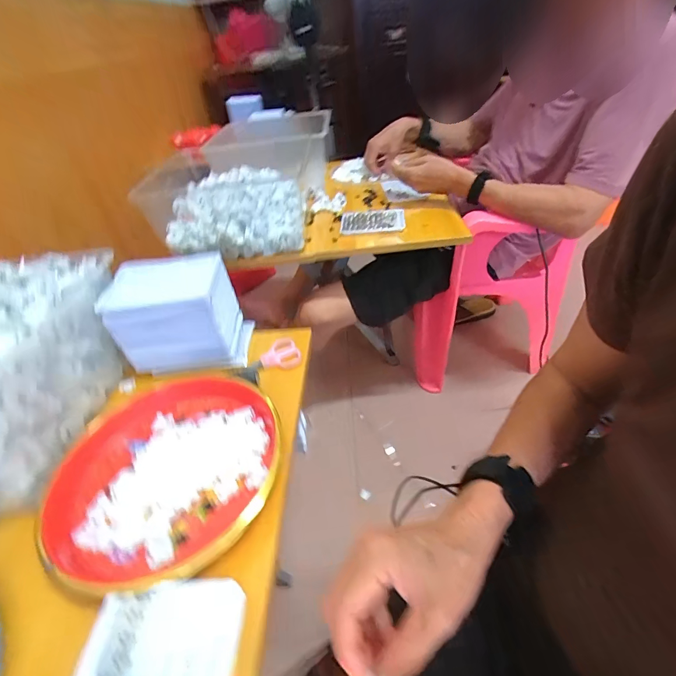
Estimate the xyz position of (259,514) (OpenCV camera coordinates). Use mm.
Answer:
(-67, 151, 317)

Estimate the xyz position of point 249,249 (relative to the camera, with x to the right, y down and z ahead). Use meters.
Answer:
(-0.171, -0.172, 0.718)

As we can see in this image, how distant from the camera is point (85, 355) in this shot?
1.405ft

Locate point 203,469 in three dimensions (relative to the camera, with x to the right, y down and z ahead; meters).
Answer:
(-0.133, 0.130, 0.366)

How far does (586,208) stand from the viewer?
26.16 inches

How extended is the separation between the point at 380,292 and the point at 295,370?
0.413 metres

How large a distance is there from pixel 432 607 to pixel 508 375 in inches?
36.90

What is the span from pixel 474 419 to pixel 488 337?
305mm

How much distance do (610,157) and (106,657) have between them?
907mm

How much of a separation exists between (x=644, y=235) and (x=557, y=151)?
2.220ft

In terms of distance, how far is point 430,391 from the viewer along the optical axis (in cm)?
104.8

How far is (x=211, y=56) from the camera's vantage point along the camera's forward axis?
1.485 m

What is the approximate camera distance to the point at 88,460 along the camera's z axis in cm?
38.3

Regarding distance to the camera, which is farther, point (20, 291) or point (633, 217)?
point (20, 291)

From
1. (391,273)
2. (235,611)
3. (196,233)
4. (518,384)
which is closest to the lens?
(235,611)

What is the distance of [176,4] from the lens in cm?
102.0

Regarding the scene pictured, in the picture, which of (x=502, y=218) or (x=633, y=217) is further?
(x=502, y=218)

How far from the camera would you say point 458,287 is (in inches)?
34.46

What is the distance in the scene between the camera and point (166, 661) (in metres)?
0.244

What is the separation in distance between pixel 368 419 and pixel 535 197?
646mm

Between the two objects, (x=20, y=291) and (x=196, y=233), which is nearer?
(x=20, y=291)

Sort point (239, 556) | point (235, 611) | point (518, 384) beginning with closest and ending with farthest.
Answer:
point (235, 611), point (239, 556), point (518, 384)

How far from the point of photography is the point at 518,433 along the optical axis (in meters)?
0.338
